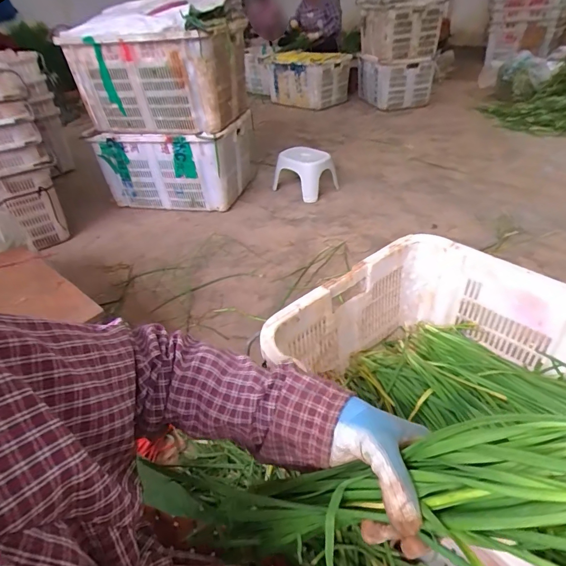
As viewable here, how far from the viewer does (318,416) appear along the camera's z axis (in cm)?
32.0

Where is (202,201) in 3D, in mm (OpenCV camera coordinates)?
(-351, -354, 1668)

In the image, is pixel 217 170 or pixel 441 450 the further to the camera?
pixel 217 170

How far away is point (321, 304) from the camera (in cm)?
68.2

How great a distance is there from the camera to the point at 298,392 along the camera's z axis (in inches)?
13.11

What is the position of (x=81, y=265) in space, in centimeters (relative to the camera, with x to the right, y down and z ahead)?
(-72.6, -6.2, 137.8)

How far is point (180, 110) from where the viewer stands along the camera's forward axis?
1403 mm

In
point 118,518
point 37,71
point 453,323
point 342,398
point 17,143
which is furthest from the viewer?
point 37,71

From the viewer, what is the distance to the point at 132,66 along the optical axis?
4.110 feet

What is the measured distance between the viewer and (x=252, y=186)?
188.7 cm

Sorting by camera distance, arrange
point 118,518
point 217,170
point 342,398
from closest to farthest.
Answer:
point 118,518
point 342,398
point 217,170

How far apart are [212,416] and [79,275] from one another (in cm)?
120.2

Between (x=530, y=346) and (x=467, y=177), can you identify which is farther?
(x=467, y=177)

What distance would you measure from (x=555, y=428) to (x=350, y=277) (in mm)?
505

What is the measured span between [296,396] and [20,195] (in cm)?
146.0

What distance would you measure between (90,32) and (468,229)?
1.46m

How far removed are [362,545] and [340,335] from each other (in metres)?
0.36

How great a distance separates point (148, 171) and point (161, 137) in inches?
6.88

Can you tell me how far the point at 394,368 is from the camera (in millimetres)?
760

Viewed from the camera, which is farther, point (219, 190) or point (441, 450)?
point (219, 190)

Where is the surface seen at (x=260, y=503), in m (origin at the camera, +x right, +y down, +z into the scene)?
(-0.021, 0.198, 0.343)

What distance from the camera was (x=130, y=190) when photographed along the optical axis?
169.1 centimetres

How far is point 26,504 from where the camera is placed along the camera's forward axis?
0.19 m
